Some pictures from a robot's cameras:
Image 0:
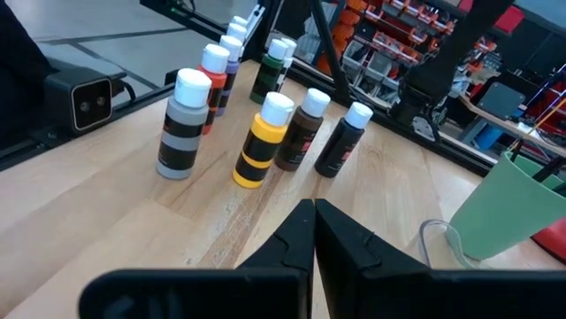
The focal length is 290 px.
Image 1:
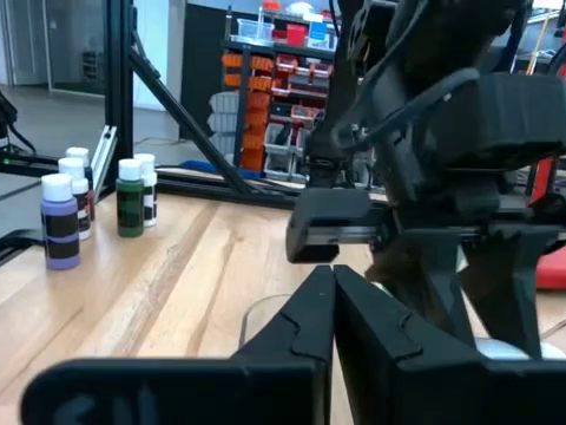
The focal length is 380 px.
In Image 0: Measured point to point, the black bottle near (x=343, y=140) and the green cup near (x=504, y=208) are 19.2 cm apart.
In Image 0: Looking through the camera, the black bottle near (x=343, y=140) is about 34.8 cm away.
